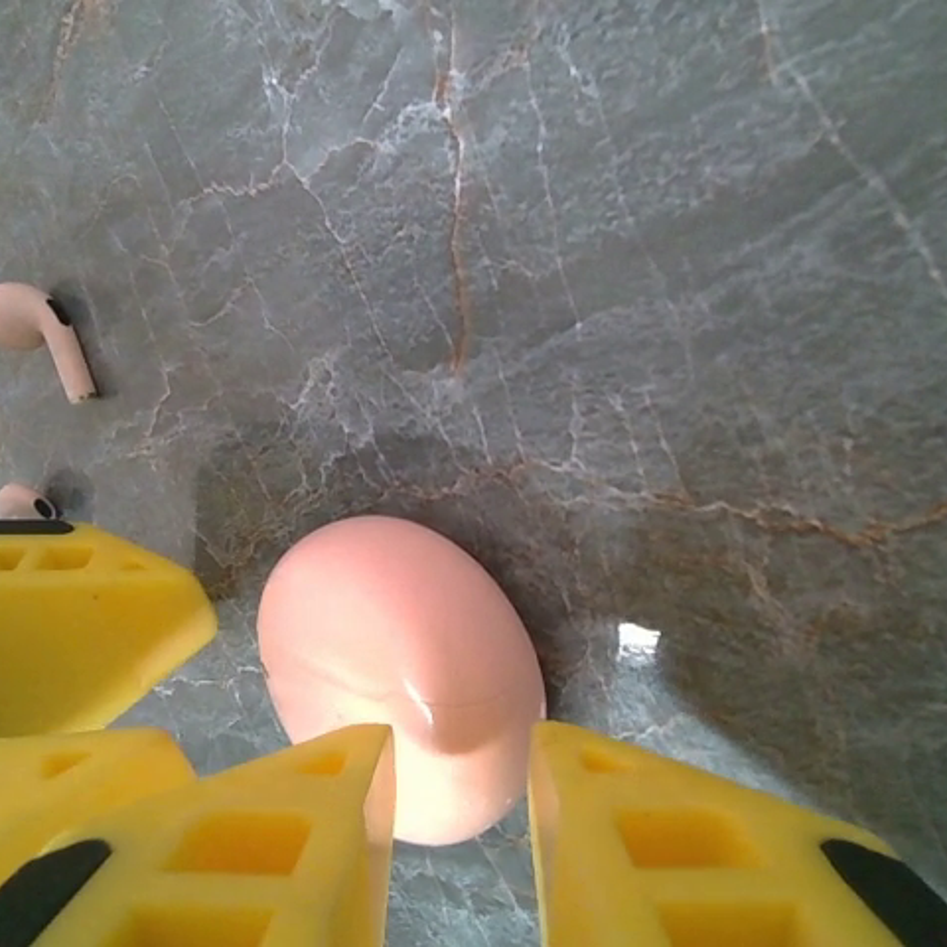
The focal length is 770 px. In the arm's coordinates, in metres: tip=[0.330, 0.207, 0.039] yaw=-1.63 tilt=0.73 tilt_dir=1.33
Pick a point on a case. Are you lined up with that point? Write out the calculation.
Case: at (403, 654)
Spot straight below the gripper: (481, 742)
Gap right in the image ≈ -0.011 m
Gap up in the image ≈ 0.009 m
Image right, in the arm's axes = (cos(yaw), sin(yaw)) = (cos(-1.63), sin(-1.63)) = (-0.059, -0.998)
Image up, in the arm's axes = (-sin(yaw), cos(yaw)) = (0.998, -0.059)
Move = gap right · image right + gap up · image up = -0.011 · (-0.059, -0.998) + 0.009 · (0.998, -0.059) = (0.010, 0.010) m
New position = tip + move = (0.330, 0.207) + (0.010, 0.010) = (0.340, 0.217) m
Distance to move = √(0.010² + 0.010²) = 0.014 m
Lined up (within 0.02 m)? 0.014 < 0.02, so yes
